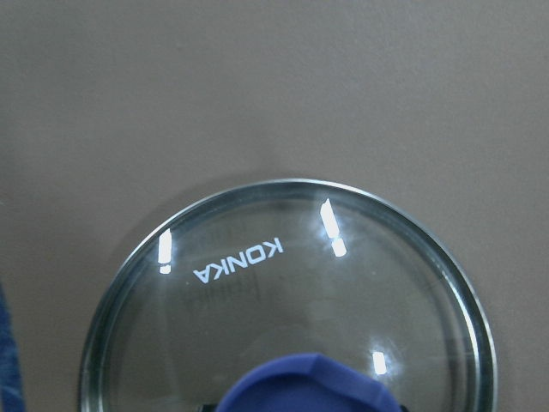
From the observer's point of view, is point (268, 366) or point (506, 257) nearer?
point (268, 366)

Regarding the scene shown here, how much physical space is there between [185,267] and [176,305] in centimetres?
1.7

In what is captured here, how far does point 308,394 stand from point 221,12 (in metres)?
0.17

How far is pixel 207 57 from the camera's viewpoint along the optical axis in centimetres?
18.5

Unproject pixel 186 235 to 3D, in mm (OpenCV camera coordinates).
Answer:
(-40, 13, 181)

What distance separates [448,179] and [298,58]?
0.09 m

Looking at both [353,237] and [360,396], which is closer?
[360,396]

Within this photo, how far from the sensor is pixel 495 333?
0.19 m

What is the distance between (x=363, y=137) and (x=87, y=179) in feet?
0.42

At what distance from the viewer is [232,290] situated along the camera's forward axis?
0.589ft

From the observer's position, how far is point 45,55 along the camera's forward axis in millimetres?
182

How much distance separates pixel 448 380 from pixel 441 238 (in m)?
0.07

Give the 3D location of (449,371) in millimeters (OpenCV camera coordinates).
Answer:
(80, 75, 182)

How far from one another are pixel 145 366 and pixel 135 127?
0.11 metres

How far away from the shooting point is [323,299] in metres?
0.18

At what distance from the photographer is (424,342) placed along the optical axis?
0.18 metres

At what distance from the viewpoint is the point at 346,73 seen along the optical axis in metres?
0.19

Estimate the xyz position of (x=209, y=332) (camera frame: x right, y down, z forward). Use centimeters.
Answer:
(-2.9, 5.6, 17.7)

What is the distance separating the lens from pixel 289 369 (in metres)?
0.13

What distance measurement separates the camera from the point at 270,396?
125 millimetres
